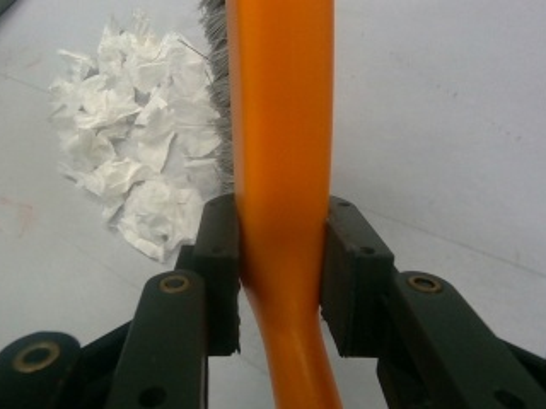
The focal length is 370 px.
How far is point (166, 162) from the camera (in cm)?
23.5
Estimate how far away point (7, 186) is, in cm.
28.9
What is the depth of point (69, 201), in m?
0.26
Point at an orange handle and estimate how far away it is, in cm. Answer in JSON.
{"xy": [280, 29], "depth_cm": 7.8}
